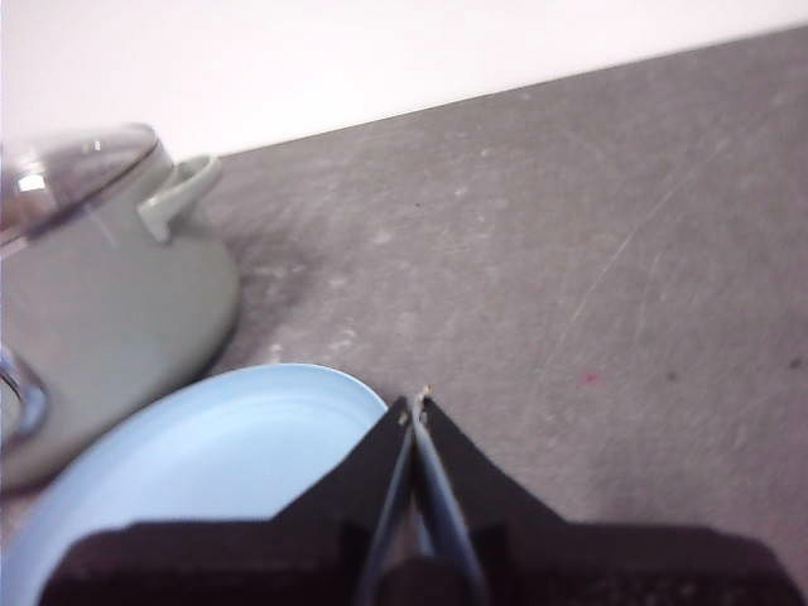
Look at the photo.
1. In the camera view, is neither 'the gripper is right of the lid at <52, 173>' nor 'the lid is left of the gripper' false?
Yes
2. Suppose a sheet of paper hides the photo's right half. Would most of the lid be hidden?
No
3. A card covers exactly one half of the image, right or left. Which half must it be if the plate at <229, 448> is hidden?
Left
